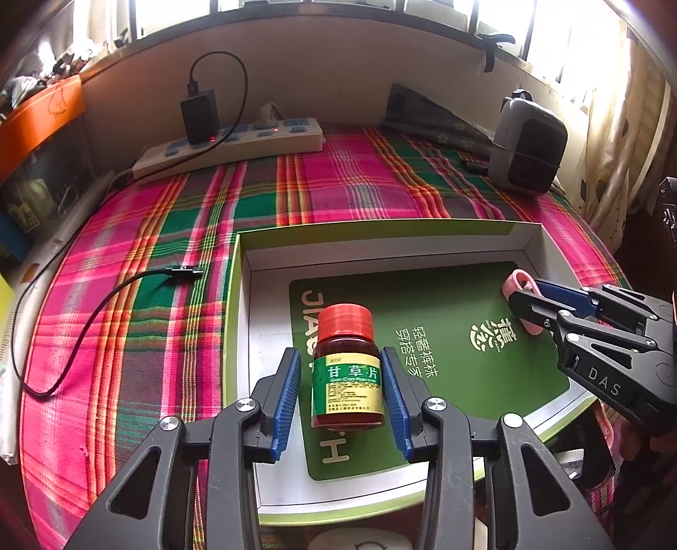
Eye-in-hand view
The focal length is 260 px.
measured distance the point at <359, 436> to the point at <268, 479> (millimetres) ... 50
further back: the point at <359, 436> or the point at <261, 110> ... point at <261, 110>
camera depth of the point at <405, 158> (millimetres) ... 305
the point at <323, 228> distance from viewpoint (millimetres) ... 152
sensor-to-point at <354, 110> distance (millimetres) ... 350
